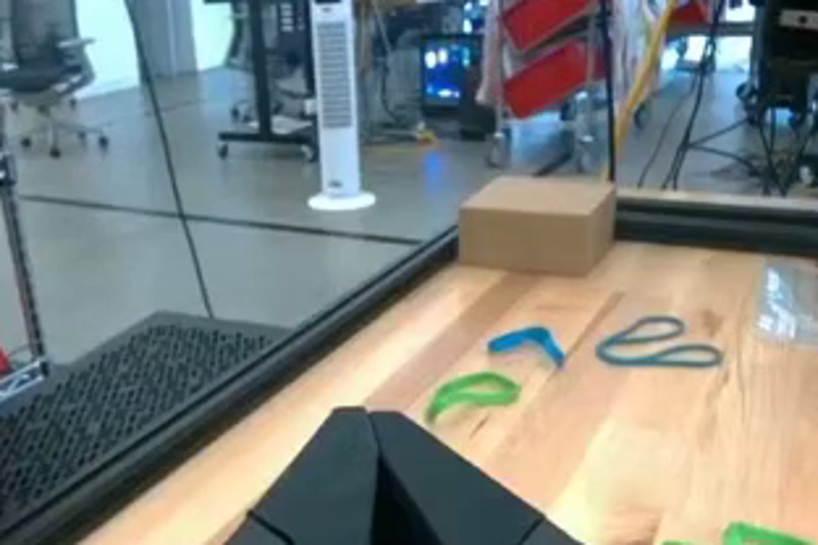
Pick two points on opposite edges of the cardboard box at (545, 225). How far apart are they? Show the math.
True span: about 12.2 cm
Edges: (459, 222), (611, 228)
Apparent span = sqrt((611 - 459)^2 + (228 - 222)^2) = 152 px
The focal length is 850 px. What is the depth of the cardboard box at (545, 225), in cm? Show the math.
Depth = focal length * true span / apparent span = 850 * 12.2 / 152 = 68.2 cm
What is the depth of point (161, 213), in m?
3.848
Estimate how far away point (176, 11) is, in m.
4.963
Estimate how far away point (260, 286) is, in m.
2.860
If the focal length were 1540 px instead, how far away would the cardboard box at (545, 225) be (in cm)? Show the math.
Depth = focal length * true span / apparent span = 1540 * 12.2 / 152 = 123.6 cm
